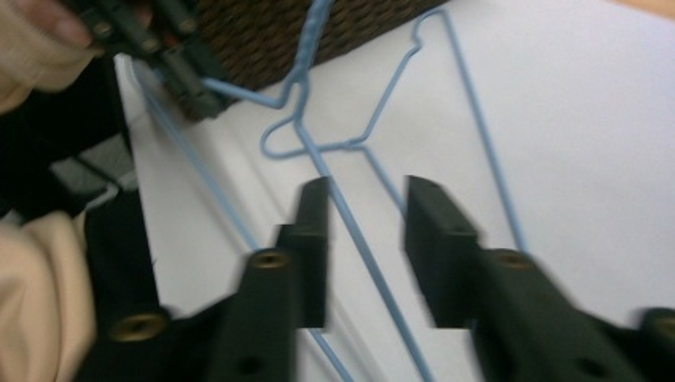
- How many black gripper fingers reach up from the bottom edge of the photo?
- Two
- Tell me: the point at (196, 66) or the hook seen at (265, 140), which is nearer the camera?
- the point at (196, 66)
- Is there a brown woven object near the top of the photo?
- Yes, there is.
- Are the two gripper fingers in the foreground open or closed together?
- They are open, with a gap between them.
- Tell me how far into the scene the point at (236, 188) sits, measured from the camera.
- about 30.6 centimeters
- What is the distance between the camera and the point at (233, 204)?
- about 29.6 centimeters
- Give me the range from the camera to the point at (303, 229).
- about 7.6 centimeters
